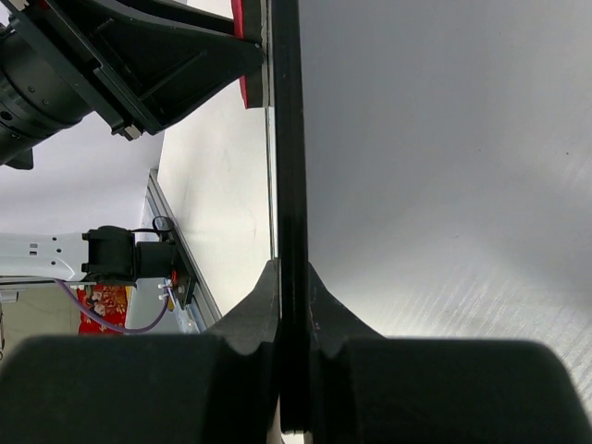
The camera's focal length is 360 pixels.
What's the z-distance of point column 154, row 129 from the camera? Use a full sentence. -> Judging by eye, point column 154, row 129 is 0.225m from the camera.
please estimate depth for point column 400, row 181
Use a full sentence. -> The camera depth at point column 400, row 181 is 0.234m.
What distance separates point column 362, row 360 from the camera? Use a full sentence. -> Judging by eye, point column 362, row 360 is 0.033m from the camera.
how about point column 376, row 19, is it farther than 0.5m from the camera
Yes or no? -> no
What's farther from the viewpoint: point column 286, row 288 or point column 554, row 159? Use a full sentence. -> From the camera's viewpoint, the farther of point column 286, row 288 and point column 554, row 159 is point column 554, row 159.
how far between point column 362, row 360 and point column 400, row 181
Use a full sentence. -> The Euclidean distance from point column 362, row 360 to point column 400, row 181 measures 0.215m.
So how far is point column 33, row 246 from point column 554, row 159? Tell me briefly. -> Straight-line distance, point column 33, row 246 to point column 554, row 159: 0.565m.
